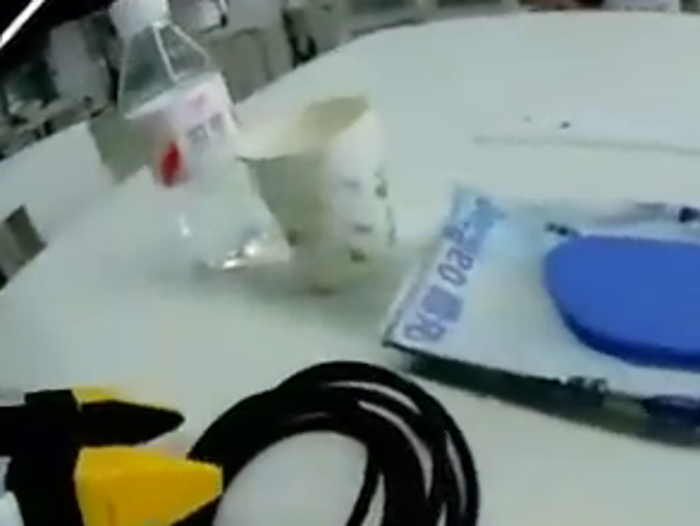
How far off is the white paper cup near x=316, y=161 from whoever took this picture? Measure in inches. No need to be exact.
approximately 8 in
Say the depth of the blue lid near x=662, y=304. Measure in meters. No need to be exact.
approximately 0.17 m
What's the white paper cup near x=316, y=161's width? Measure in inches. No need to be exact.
approximately 2 in
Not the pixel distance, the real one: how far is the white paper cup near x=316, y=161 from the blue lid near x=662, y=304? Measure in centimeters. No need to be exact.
approximately 15 cm
